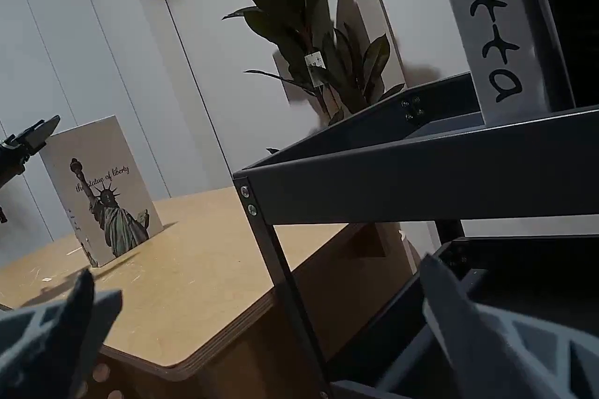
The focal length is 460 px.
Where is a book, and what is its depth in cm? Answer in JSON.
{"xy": [100, 185], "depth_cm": 90.7}
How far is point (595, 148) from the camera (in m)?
0.226
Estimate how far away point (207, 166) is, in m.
2.714
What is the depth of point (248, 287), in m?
0.525
